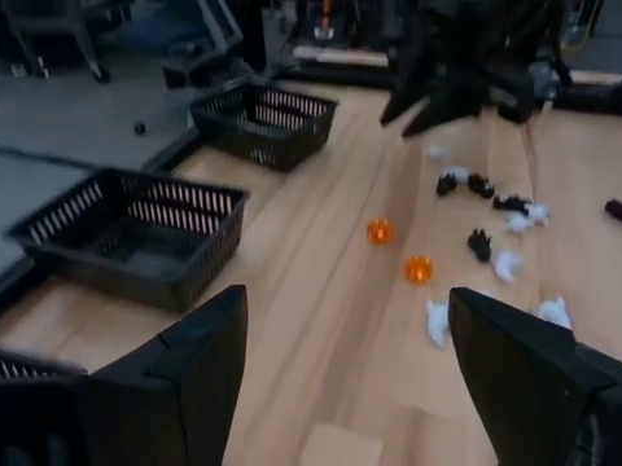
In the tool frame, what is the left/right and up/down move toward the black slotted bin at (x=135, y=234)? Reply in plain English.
The sideways and vertical offset from the gripper's axis to the black slotted bin at (x=135, y=234) is 192 mm to the left and 76 mm down.

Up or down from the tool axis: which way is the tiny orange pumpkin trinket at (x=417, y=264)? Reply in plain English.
In gripper coordinates, the vertical direction toward the tiny orange pumpkin trinket at (x=417, y=264) is down.

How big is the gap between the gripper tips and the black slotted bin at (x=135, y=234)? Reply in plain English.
About 340 mm from the black slotted bin at (x=135, y=234).

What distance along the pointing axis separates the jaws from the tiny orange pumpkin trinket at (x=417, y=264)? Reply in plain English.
The tiny orange pumpkin trinket at (x=417, y=264): 216 mm.

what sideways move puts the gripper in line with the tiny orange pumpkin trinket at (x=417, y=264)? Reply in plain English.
61 mm to the right or so.

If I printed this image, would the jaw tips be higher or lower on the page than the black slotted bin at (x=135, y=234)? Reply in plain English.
The jaw tips are lower in the image.

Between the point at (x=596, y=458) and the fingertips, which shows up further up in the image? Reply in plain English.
The fingertips are further up in the image.

